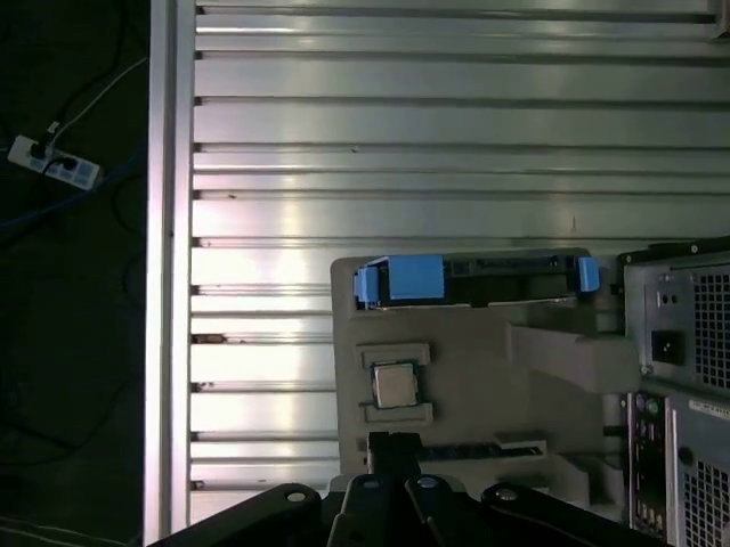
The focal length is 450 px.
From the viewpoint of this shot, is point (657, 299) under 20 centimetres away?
no
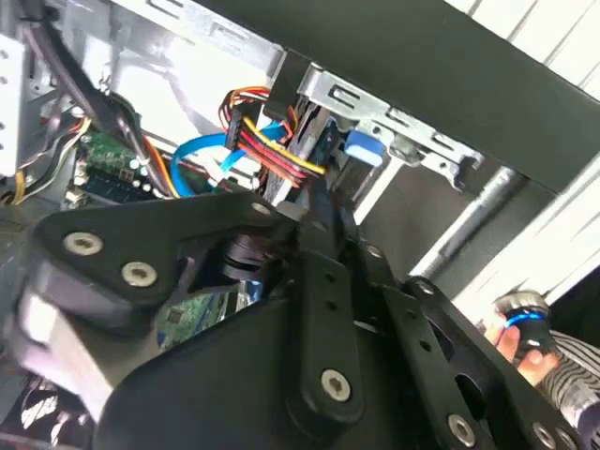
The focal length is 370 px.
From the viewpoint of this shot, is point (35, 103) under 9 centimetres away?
no
